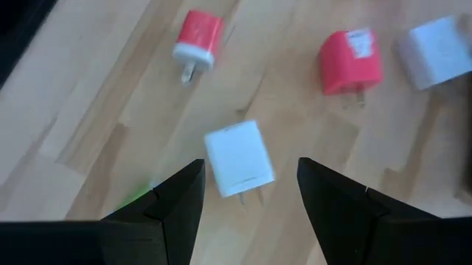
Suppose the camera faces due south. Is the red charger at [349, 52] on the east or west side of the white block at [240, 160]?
West.
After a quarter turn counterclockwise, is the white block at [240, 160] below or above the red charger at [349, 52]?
Below.
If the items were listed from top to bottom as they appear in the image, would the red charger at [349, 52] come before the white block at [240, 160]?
Yes.
